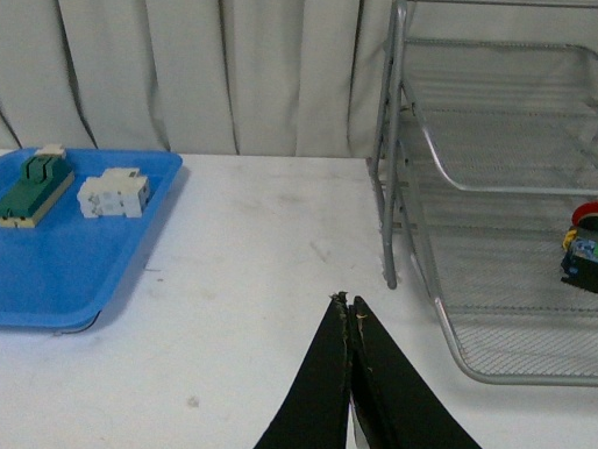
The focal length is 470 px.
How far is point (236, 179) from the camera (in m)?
0.667
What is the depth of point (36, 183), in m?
0.595
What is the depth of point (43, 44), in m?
0.616
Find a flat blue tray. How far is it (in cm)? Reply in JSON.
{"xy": [44, 261], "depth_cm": 50.9}
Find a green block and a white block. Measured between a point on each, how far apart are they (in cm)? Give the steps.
Green block: pixel (35, 187), depth: about 58.8 cm
White block: pixel (112, 193), depth: about 56.4 cm
Difference across the image: about 10.9 cm
Depth difference = 58.8 - 56.4 = 2.4 cm
Straight-line distance = sqrt(difference across the image^2 + depth difference^2) = sqrt(10.9^2 + 2.4^2) = 11.2 cm
